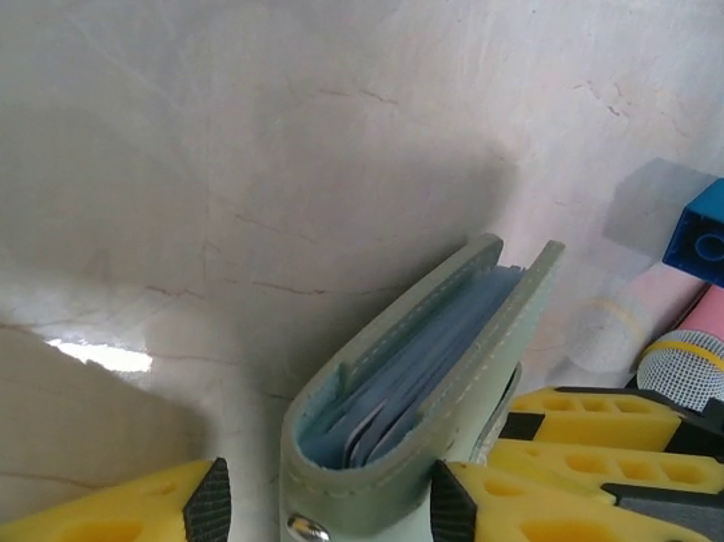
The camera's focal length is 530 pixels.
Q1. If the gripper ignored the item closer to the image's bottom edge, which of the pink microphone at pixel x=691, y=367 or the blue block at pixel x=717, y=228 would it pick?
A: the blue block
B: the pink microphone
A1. A

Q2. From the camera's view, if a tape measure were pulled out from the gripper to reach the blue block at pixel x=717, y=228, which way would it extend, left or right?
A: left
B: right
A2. B

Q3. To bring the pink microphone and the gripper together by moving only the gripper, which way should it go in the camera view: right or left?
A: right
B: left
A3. A

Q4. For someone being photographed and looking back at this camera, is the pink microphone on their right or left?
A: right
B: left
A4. B

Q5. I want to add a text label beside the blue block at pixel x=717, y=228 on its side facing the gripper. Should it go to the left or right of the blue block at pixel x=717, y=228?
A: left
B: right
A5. A

